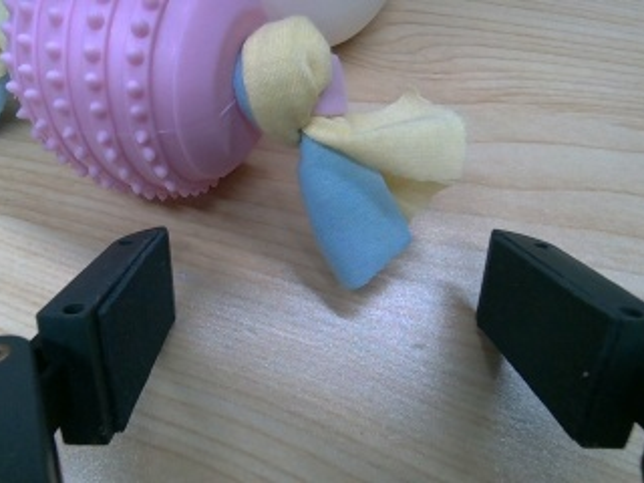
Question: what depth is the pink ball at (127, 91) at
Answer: I'd estimate 2.9 in.

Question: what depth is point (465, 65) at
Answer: I'd estimate 5.8 in.

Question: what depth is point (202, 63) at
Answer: I'd estimate 3.0 in.

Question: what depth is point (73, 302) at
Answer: I'd estimate 2.4 in.

